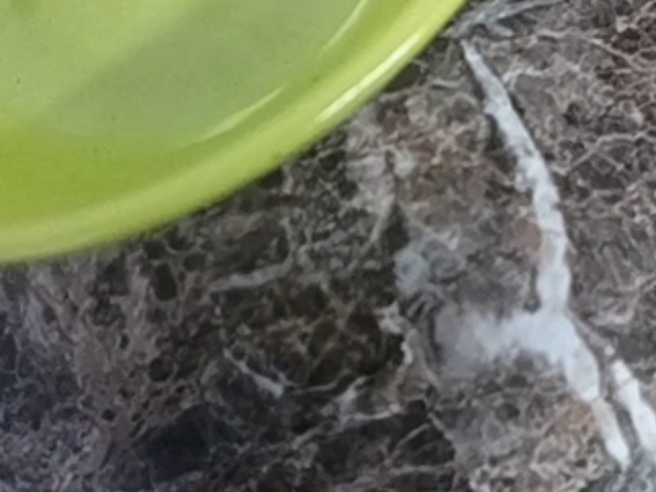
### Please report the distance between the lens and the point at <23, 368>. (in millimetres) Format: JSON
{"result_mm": 113}

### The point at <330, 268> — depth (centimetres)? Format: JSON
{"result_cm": 10.7}

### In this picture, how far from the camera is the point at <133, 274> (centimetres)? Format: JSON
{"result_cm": 11.1}

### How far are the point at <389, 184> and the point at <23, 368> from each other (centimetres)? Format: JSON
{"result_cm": 6.9}

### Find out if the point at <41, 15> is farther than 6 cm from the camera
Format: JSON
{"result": true}

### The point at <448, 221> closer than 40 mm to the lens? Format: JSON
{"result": false}

